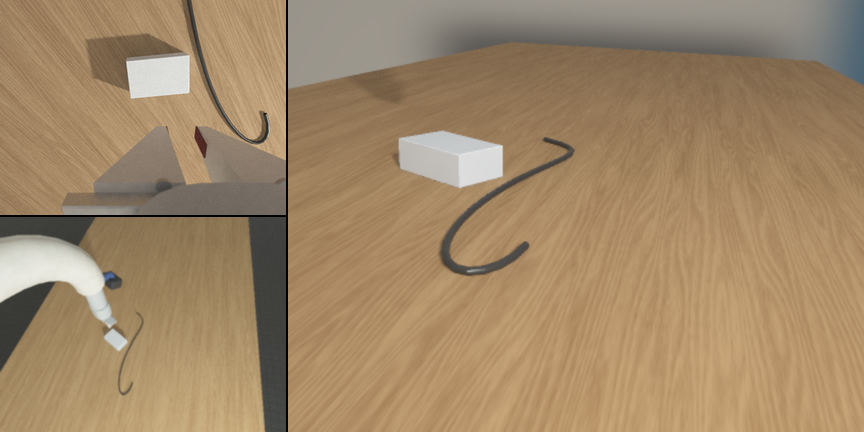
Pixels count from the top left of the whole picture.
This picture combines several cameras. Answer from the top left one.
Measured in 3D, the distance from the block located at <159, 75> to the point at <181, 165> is 15 centimetres.
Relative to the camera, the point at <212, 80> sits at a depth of 24 centimetres.
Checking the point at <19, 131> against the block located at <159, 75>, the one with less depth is the block located at <159, 75>.
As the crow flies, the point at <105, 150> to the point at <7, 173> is 15 centimetres.
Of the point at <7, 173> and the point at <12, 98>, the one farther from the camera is the point at <7, 173>.
